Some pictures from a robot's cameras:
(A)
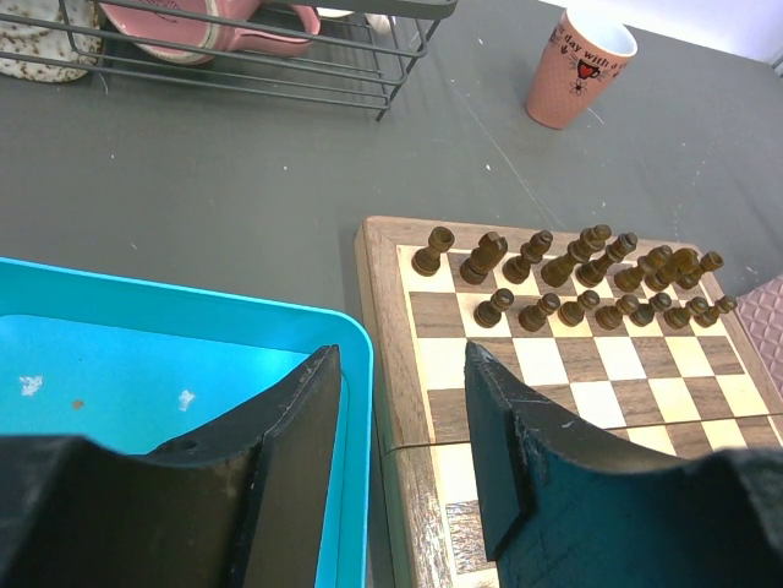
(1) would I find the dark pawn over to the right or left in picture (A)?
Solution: Right
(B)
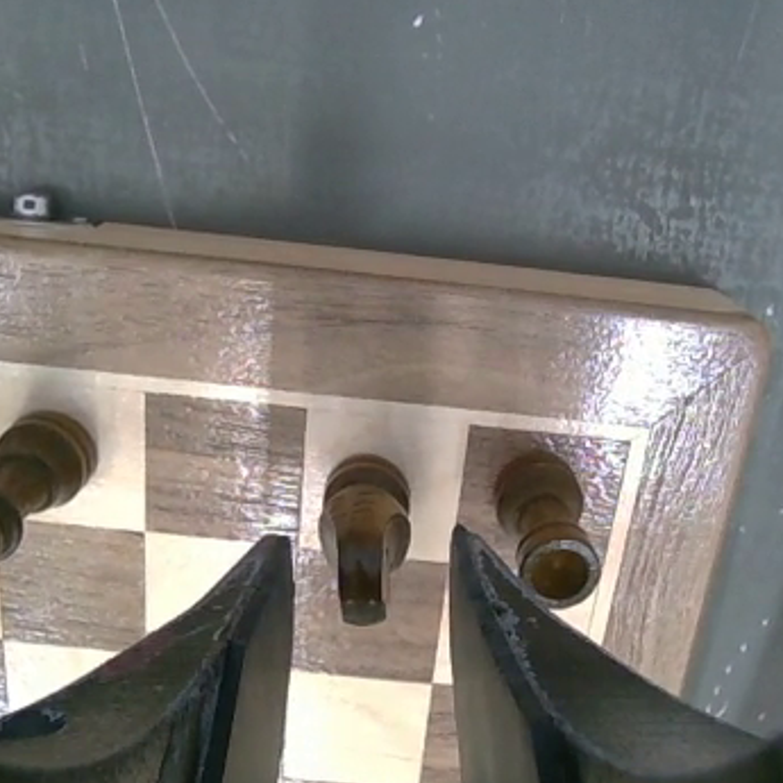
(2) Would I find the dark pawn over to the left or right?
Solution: Left
